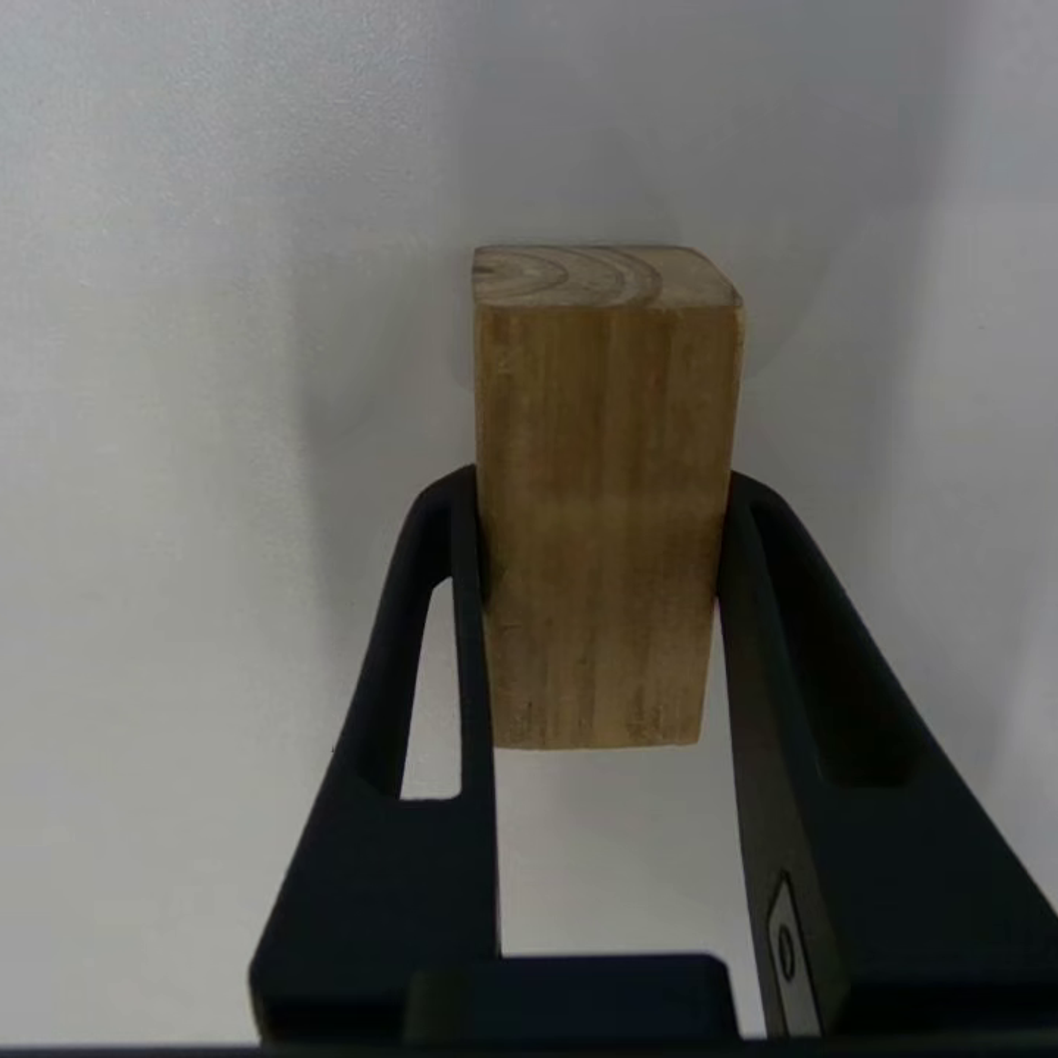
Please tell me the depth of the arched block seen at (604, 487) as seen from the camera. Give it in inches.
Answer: 4 in
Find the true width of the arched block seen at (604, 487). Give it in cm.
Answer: 3 cm
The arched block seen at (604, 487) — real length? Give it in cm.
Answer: 6 cm
